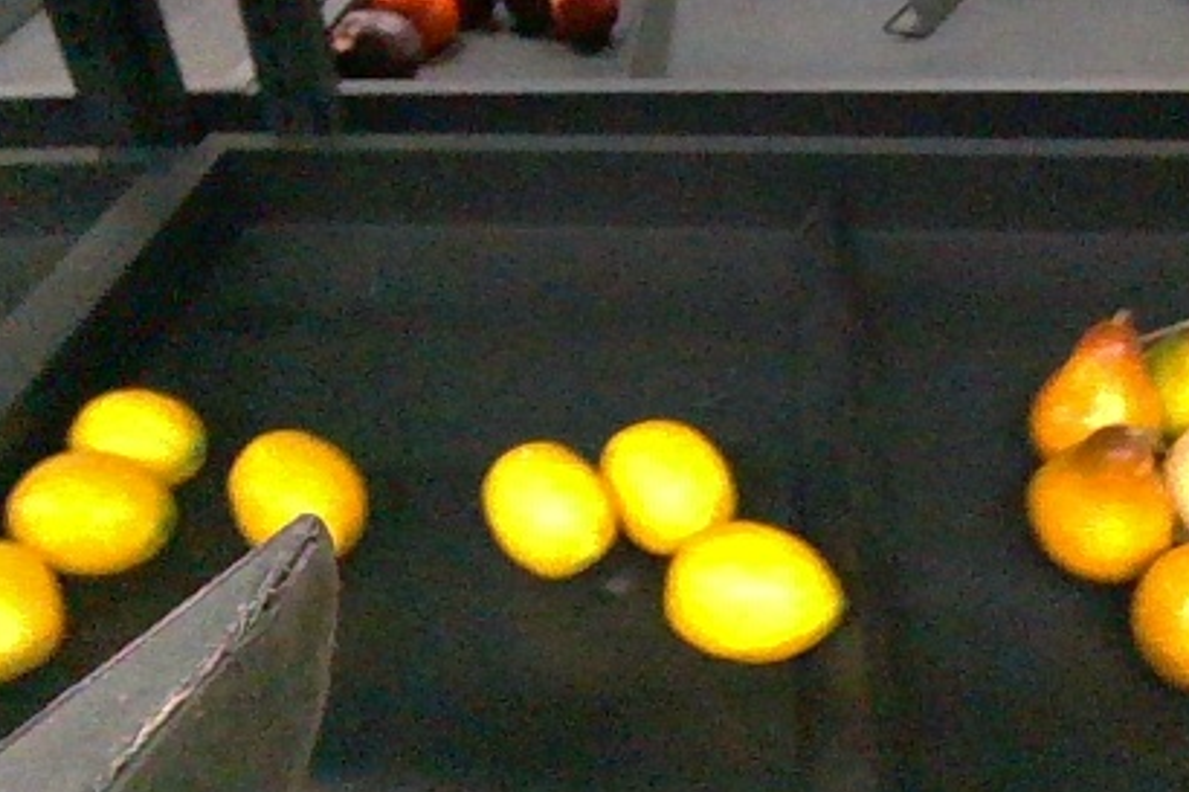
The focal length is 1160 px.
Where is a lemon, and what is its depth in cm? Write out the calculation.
Location: (749, 593)
Edges: (692, 537), (807, 652)
Size in the image = sqrt((807 - 692)^2 + (652 - 537)^2) = 163 px
True size: about 8.0 cm
Depth = focal length * true size / size in the image = 1160 * 8.0 / 163 = 56.9 cm
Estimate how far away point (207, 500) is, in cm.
69.4
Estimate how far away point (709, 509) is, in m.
0.622
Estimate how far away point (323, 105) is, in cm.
98.9
